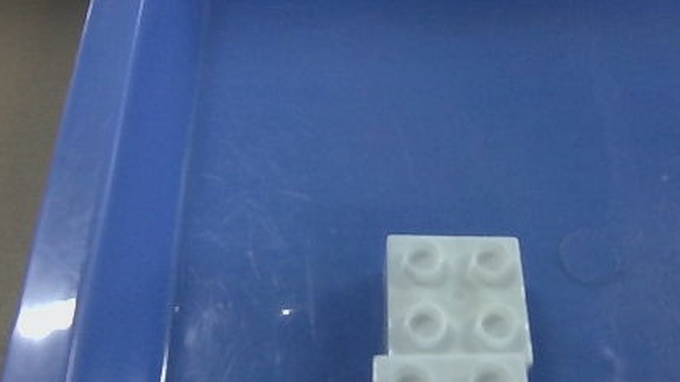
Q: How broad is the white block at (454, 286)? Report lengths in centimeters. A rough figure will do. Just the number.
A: 3
